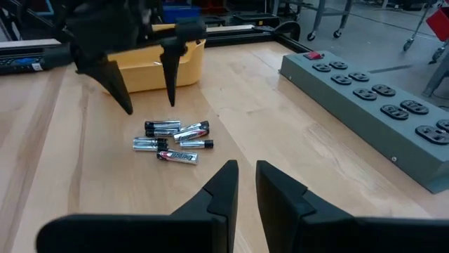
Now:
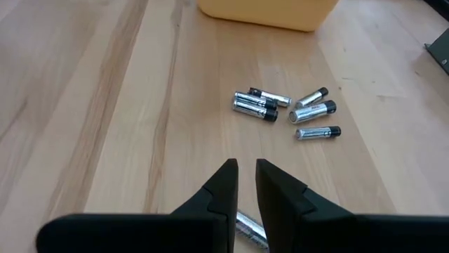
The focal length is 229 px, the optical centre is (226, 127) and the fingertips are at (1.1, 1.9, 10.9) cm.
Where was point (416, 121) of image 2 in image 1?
[275, 121]
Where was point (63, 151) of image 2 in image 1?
out of view
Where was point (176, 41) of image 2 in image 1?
[84, 119]
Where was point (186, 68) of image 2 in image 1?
[94, 135]
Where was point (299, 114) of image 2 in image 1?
[181, 135]
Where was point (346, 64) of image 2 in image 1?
[223, 98]
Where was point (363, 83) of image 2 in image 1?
[236, 107]
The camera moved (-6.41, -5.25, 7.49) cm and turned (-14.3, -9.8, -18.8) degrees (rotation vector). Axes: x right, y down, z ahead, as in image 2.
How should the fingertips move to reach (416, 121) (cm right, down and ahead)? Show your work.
In image 1: (275, 121)
Lens distortion: small
Without the rotation = (275, 121) rotated by (14.3, 9.8, 18.8) degrees = (329, 86)
Shift in x = 329 − 416 = -87 px
Pixels from centre = 329 − 226 = 103 px
Depth = (focal length × move right − pixels from centre × move ahead) ÷ shift = (229 × (-6.41) − 103 × 7.49) ÷ (-87) = (-1467.89 − 771.47) ÷ (-87) = -2239.36 ÷ (-87) = 25.7 cm
Right of the camera ≈ 21.6 cm
Down from the camera ≈ -0.7 cm
From the fingertips = (right, down, depth) − fingertips = (21.6, -0.7, 25.7) − (1.1, 1.9, 10.9) = (20.5, -2.6, 14.8) cm
Between the fingers? no
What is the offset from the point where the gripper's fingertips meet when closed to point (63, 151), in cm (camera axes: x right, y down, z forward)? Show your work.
In image 1: out of view, so can't triangulate
Depth ≈ 16.7 cm
Right of the camera ≈ -12.1 cm
Down from the camera ≈ 1.8 cm
From the fingertips = (right, down, depth) − fingertips = (-12.1, 1.8, 16.7) − (1.1, 1.9, 10.9) = (-13.2, -0.1, 5.8) cm
Between the fingers? no
